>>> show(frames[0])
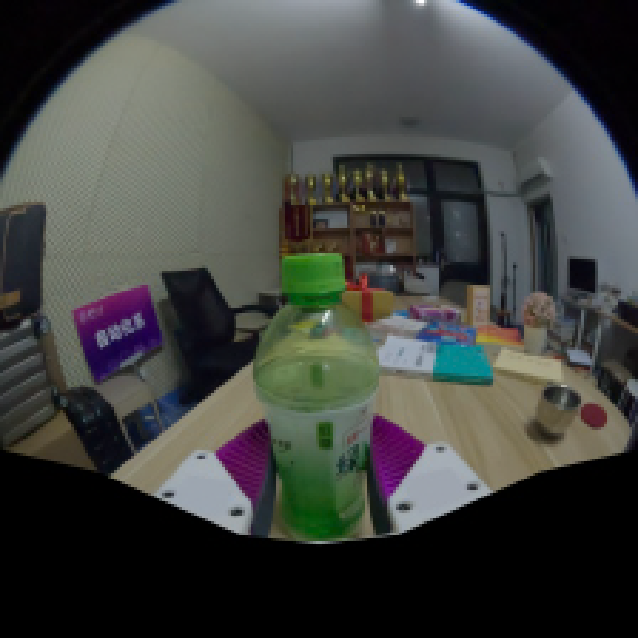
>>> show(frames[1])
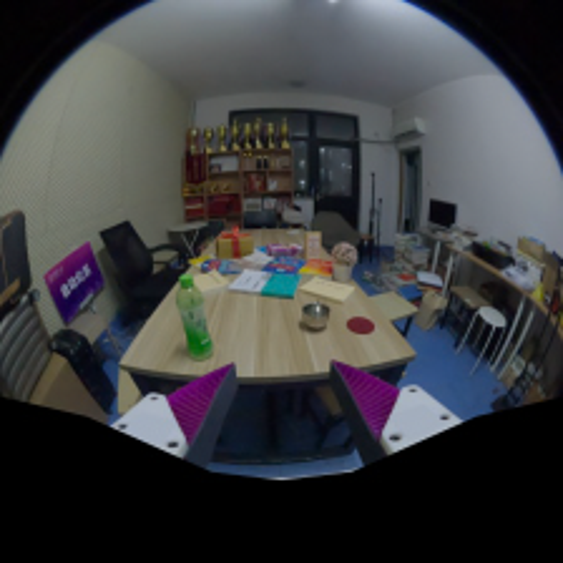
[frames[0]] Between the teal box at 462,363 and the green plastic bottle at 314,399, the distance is 0.47 m.
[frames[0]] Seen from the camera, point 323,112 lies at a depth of 2.29 m.
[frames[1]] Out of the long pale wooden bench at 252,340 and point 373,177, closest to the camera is the long pale wooden bench at 252,340.
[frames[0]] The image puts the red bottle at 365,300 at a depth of 0.84 m.
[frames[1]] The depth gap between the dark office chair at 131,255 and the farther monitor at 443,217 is 0.72 m.
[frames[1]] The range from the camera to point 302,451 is 0.83 m.
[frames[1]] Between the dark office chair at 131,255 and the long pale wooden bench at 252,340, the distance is 1.51 m.
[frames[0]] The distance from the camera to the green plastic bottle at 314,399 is 0.09 m.
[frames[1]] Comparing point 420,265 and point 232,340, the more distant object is point 420,265.
